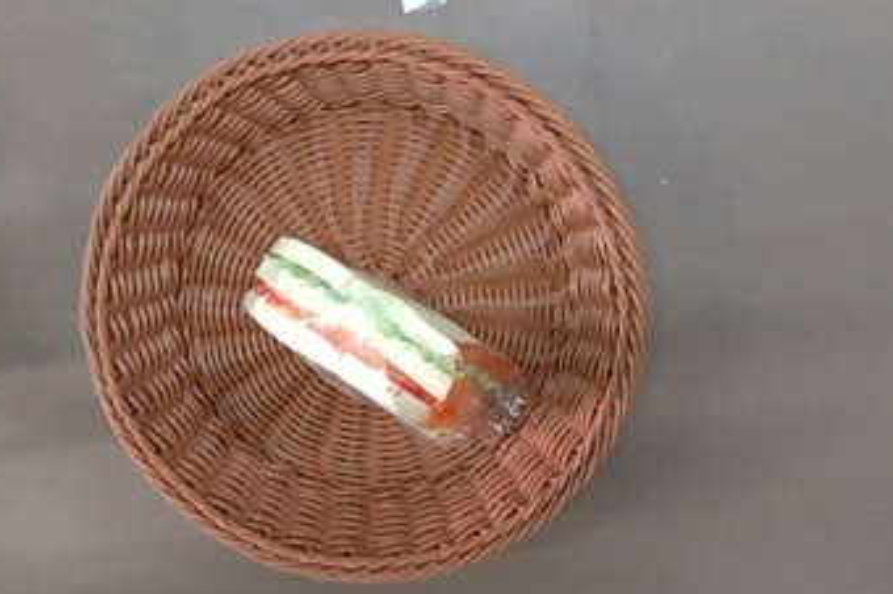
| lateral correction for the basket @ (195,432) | left |
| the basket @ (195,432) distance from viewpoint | 56.9 cm |
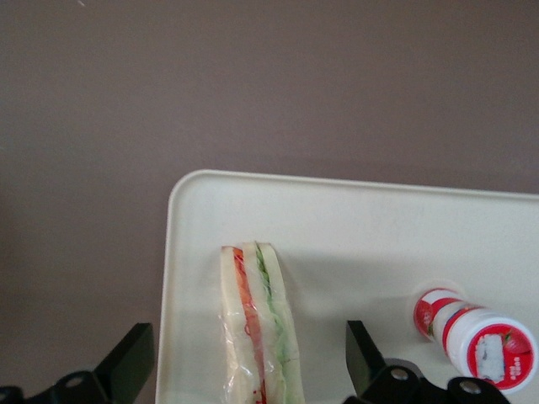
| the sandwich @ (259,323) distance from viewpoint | 24.9 cm |
